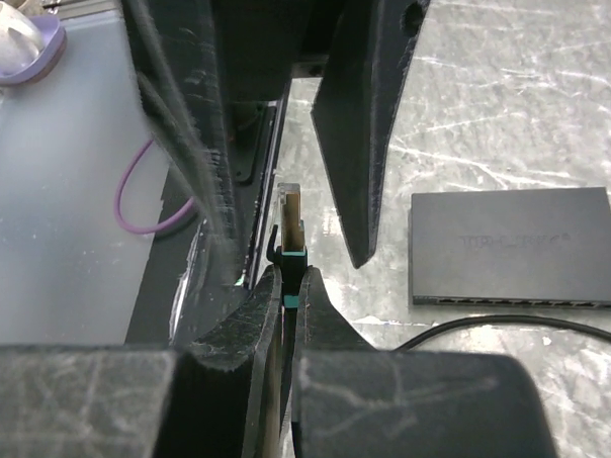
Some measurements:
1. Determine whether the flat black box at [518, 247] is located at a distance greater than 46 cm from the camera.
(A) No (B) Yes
(A) No
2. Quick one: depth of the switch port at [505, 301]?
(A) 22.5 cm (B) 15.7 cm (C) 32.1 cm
(C) 32.1 cm
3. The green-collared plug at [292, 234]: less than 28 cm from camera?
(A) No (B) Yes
(B) Yes
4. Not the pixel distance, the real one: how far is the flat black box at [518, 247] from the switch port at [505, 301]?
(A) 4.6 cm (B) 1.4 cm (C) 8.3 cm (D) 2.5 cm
(A) 4.6 cm
